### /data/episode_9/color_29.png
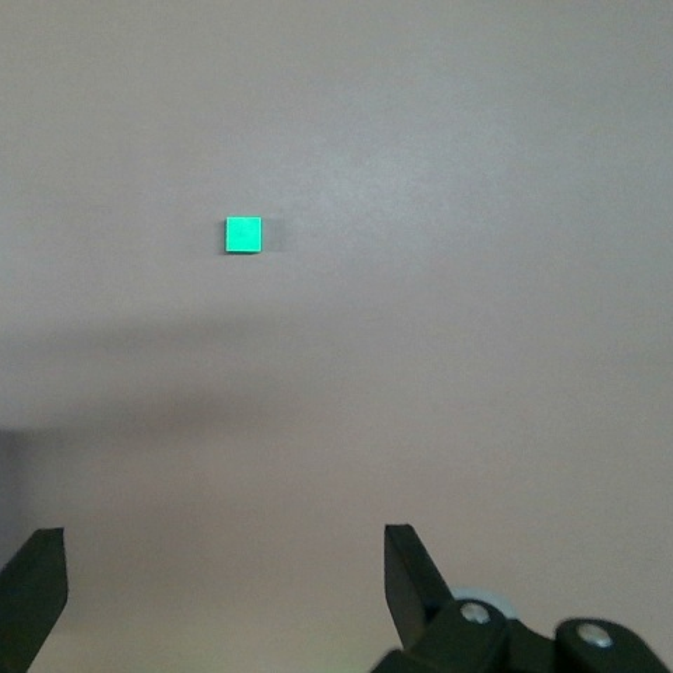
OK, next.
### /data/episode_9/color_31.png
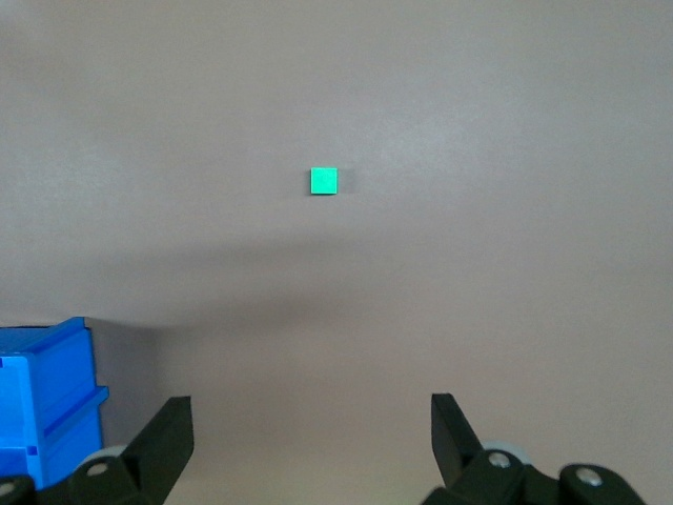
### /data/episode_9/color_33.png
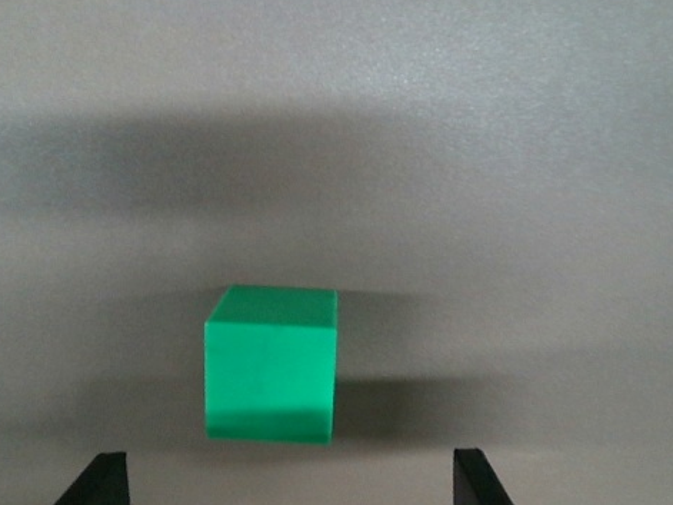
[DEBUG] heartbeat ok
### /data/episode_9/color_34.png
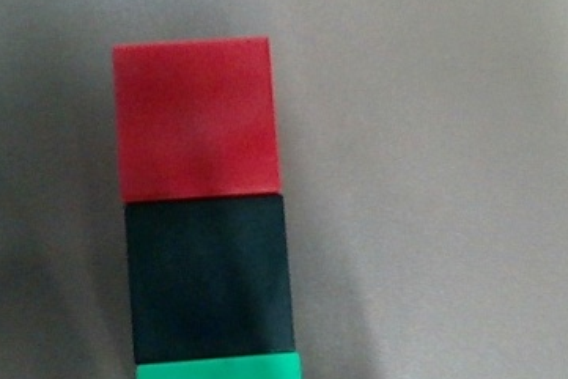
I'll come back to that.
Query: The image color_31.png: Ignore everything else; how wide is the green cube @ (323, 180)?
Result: 4 cm
